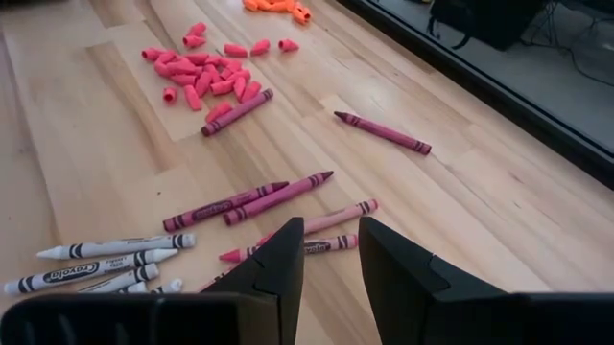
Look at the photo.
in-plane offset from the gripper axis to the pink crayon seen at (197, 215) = Left by 0.084 metres / down by 0.044 metres.
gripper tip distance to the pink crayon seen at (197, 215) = 0.132 metres.
